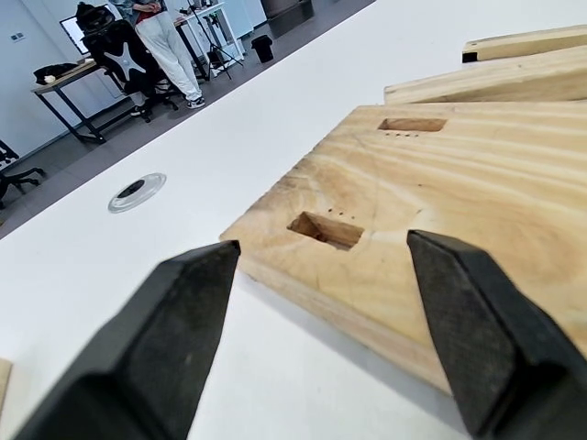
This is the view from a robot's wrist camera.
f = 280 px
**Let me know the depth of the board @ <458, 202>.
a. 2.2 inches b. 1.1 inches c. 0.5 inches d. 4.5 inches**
d.

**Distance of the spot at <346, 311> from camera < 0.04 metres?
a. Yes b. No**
b.

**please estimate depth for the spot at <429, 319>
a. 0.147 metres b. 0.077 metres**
b.

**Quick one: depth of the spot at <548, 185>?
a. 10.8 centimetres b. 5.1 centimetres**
a.

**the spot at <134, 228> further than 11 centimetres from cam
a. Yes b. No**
a.

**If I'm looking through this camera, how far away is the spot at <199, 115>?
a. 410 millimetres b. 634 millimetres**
a.

